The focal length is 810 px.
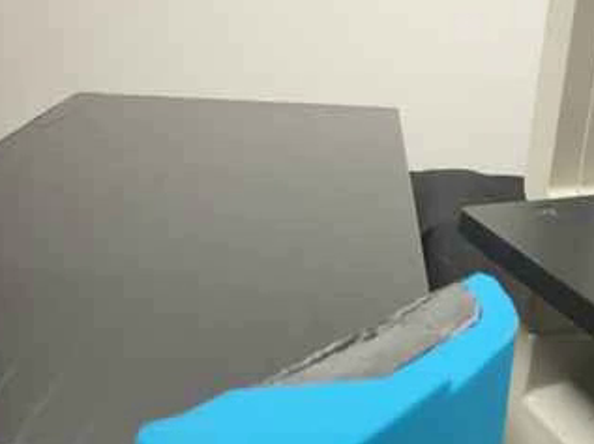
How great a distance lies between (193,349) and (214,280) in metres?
0.06

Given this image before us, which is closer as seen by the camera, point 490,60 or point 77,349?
point 77,349

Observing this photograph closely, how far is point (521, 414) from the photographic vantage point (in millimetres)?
378

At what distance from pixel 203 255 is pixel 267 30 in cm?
75.5

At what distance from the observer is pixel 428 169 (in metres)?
1.10

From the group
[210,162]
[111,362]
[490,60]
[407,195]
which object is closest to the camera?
[111,362]

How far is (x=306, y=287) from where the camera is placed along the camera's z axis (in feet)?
1.10

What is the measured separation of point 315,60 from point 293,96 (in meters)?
0.06

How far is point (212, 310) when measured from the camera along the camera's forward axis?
1.042 ft

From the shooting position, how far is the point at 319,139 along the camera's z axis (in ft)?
1.80

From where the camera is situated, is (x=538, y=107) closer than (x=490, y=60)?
Yes

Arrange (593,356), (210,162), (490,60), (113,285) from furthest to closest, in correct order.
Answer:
1. (490,60)
2. (210,162)
3. (593,356)
4. (113,285)

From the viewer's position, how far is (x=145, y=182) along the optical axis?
0.46m

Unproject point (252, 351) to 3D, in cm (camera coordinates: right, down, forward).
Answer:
(-1.5, 4.5, 28.8)

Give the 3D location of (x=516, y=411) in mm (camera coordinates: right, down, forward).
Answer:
(104, 90, 383)

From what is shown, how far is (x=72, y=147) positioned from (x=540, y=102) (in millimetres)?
285

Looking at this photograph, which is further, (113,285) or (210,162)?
(210,162)

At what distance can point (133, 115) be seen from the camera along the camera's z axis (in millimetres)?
601

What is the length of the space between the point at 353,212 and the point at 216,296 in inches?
4.52

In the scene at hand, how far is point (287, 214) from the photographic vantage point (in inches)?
16.34

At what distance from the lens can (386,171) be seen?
486 millimetres

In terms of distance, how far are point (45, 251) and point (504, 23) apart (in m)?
0.82

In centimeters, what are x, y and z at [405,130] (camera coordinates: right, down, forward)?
(14.8, -12.6, 110.2)
